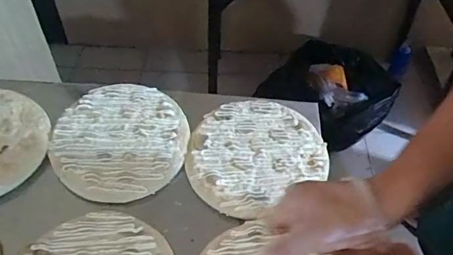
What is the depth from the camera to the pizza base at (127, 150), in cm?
63.6
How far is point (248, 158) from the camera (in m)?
0.622
